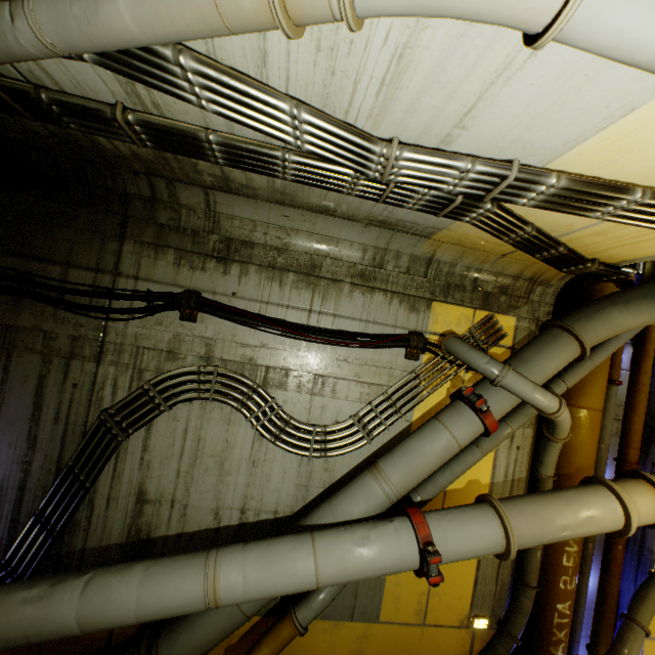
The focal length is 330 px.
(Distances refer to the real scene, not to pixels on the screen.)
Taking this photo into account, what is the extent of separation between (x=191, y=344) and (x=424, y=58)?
3709 millimetres

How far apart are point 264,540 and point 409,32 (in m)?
4.14

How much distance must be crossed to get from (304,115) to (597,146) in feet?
6.03

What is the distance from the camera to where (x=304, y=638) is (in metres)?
4.35

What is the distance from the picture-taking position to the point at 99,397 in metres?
4.03

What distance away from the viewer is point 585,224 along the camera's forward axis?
3082 millimetres

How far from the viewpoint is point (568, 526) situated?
139 inches

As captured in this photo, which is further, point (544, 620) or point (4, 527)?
point (544, 620)

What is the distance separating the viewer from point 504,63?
1.60m

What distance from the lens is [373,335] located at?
14.5ft

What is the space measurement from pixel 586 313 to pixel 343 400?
3.30m

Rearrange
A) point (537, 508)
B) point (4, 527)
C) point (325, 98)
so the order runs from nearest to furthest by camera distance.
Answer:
point (325, 98) → point (537, 508) → point (4, 527)

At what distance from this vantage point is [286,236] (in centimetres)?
430

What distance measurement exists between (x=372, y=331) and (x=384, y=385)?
768 millimetres

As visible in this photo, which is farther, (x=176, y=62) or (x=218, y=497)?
(x=218, y=497)

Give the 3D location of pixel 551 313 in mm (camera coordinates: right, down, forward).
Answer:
(3323, -205, 4867)

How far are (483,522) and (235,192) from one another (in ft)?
14.9

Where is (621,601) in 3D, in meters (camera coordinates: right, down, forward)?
(4.87, 4.53, 5.42)

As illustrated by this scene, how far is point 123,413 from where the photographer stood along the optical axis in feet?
13.1

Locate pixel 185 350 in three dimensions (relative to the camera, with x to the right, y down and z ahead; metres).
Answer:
(-1.80, 0.29, 4.17)

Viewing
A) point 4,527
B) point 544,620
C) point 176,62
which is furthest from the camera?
point 544,620

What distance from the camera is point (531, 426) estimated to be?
482cm
